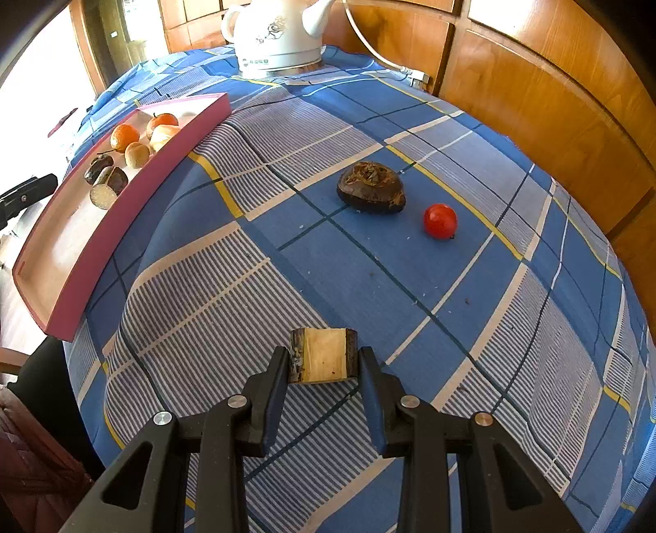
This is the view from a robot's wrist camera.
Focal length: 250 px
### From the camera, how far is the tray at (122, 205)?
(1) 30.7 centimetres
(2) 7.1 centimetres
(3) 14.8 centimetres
(3)

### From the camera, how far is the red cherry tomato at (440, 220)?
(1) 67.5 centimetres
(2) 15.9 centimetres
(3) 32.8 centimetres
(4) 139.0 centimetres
(2)

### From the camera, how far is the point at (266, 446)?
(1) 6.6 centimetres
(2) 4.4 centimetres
(1)

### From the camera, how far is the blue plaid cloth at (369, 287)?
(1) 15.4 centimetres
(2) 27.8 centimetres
(1)

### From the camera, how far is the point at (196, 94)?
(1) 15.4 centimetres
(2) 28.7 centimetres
(2)

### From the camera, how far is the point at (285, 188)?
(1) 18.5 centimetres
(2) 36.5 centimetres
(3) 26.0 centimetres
(1)

